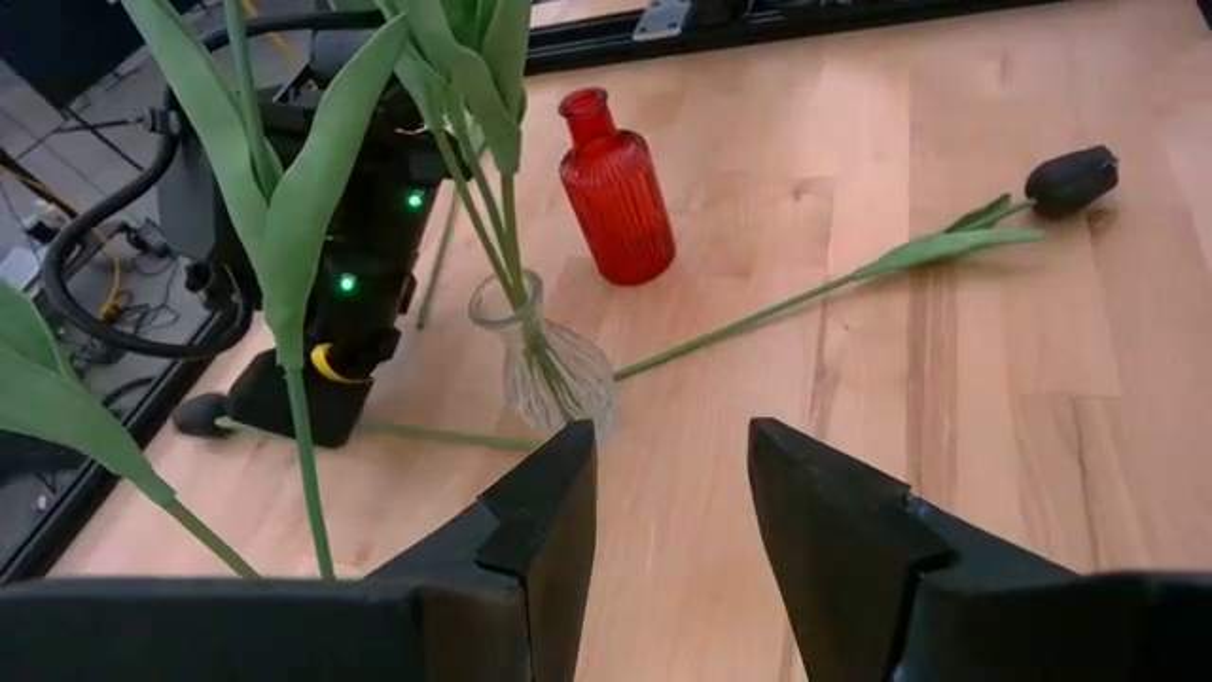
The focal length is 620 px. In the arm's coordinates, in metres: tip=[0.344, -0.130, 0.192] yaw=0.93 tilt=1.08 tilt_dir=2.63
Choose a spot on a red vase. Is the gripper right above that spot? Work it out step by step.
Red vase: at (608, 173)
Spot straight below the gripper: below the picture
Error right in the picture ≈ -0.037 m
Error up in the picture ≈ 0.263 m
Picture right, in the arm's axes = (cos(yaw), sin(yaw)) = (cos(0.93), sin(0.93)) = (0.598, 0.802)
Picture up, in the arm's axes = (-sin(yaw), cos(yaw)) = (-0.802, 0.598)
Move = error right × picture right + error up × picture up = -0.037 × (0.598, 0.802) + 0.263 × (-0.802, 0.598) = (-0.233, 0.128) m
New position = tip + move = (0.344, -0.130) + (-0.233, 0.128) = (0.111, -0.002) m
Length of the move = √((-0.233)² + 0.128²) = 0.266 m
Lined up (within 0.02 m)? 0.266 ≥ 0.02, so no
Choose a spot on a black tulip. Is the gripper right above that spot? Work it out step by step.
Black tulip: at (1070, 179)
Spot straight below the gripper: below the picture
Error right in the picture ≈ 0.218 m
Error up in the picture ≈ 0.238 m
Picture right, in the arm's axes = (cos(yaw), sin(yaw)) = (cos(0.93), sin(0.93)) = (0.598, 0.802)
Picture up, in the arm's axes = (-sin(yaw), cos(yaw)) = (-0.802, 0.598)
Move = error right × picture right + error up × picture up = 0.218 × (0.598, 0.802) + 0.238 × (-0.802, 0.598) = (-0.061, 0.317) m
New position = tip + move = (0.344, -0.130) + (-0.061, 0.317) = (0.283, 0.187) m
Length of the move = √((-0.061)² + 0.317²) = 0.323 m
Lined up (within 0.02 m)? 0.323 ≥ 0.02, so no
